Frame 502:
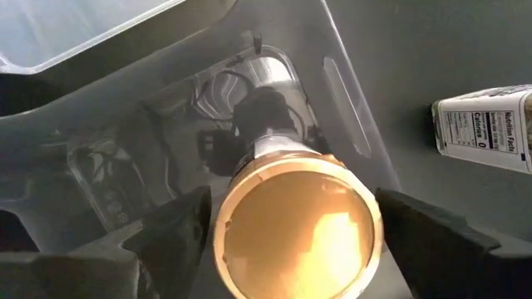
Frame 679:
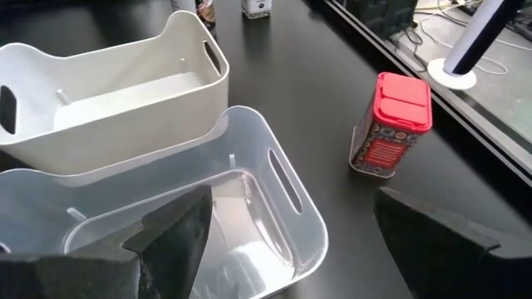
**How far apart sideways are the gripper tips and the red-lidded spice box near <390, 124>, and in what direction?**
Compared with the fingertips, the red-lidded spice box near <390, 124> sits off to the side by 0.089m right.

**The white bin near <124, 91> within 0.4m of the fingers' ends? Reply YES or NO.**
YES

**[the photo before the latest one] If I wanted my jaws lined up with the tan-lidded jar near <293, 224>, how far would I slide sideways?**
The lateral move that lines the hand up with the tan-lidded jar near <293, 224> is 0.003m left.

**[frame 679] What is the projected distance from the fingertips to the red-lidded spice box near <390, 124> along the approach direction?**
The approach depth from the fingertips to the red-lidded spice box near <390, 124> is about 0.118m.

